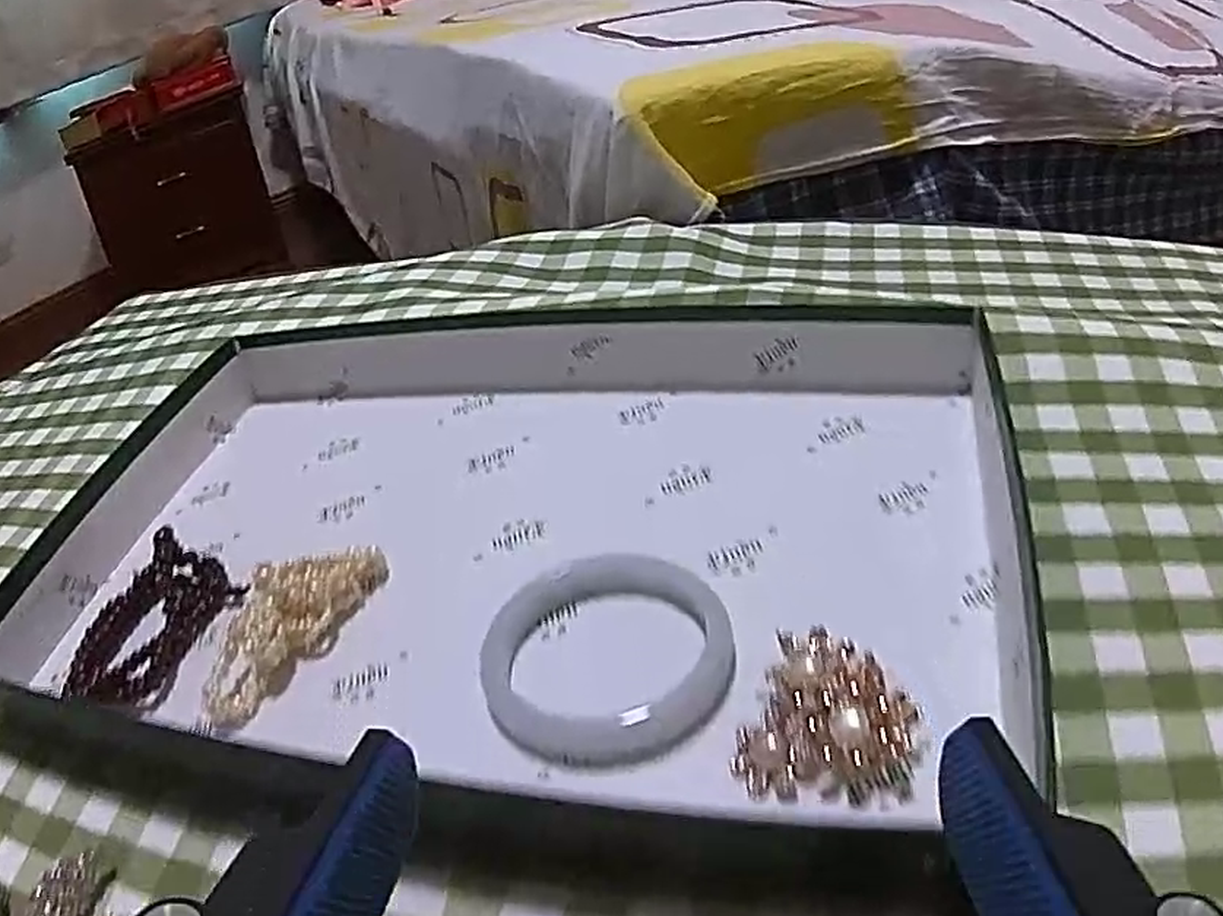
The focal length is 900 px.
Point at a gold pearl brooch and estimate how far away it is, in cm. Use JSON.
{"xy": [835, 725], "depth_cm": 20.3}
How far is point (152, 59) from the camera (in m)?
1.71
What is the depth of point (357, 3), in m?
1.73
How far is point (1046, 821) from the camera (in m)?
0.09
